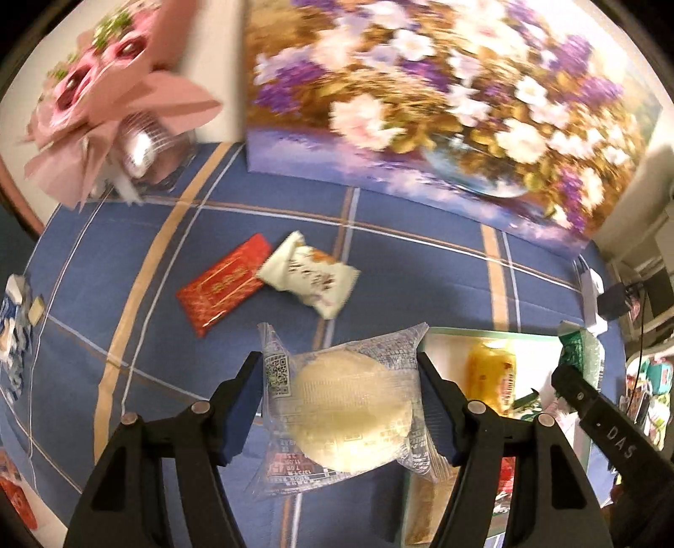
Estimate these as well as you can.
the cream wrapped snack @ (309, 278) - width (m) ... 0.053
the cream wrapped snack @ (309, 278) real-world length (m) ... 0.090
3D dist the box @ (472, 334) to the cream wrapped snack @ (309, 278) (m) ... 0.171
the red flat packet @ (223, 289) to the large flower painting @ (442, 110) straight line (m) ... 0.312
